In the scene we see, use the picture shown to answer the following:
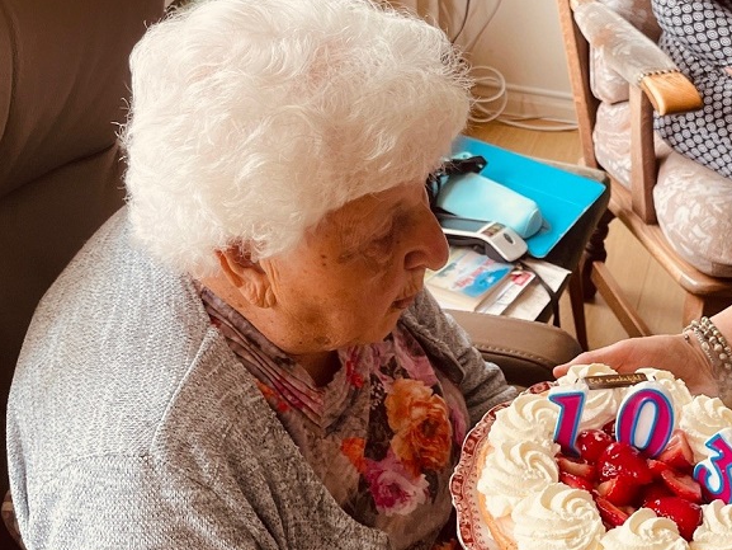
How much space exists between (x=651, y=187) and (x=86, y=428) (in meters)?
1.56

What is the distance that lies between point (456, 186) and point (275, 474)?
1.13 meters

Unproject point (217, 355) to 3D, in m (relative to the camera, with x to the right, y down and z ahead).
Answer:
(-0.12, 0.07, 1.10)

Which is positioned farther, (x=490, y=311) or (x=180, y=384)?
(x=490, y=311)

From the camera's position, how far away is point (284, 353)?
1.17 meters

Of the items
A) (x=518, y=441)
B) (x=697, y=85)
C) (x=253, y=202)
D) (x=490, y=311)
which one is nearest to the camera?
(x=253, y=202)

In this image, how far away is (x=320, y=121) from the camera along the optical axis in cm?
106

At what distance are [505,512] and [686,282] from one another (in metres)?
1.23

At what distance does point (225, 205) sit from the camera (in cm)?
105

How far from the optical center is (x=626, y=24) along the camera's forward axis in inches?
95.9

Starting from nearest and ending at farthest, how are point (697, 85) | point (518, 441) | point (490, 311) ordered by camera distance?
1. point (518, 441)
2. point (490, 311)
3. point (697, 85)

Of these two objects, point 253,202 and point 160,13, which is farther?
point 160,13

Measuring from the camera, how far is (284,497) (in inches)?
43.6

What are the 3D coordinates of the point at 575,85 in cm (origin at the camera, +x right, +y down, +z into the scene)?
(44, -40, 261)

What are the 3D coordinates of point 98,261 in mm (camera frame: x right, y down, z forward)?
(-233, -14, 1173)

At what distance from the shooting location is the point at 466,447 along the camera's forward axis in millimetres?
1300

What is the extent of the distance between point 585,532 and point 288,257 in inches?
14.8

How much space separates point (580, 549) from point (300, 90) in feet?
1.59

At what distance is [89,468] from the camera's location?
1032 millimetres

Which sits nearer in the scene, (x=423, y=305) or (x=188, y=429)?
(x=188, y=429)

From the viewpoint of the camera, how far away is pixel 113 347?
109 centimetres

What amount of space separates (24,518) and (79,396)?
0.11m

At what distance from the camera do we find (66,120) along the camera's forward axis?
1.32m
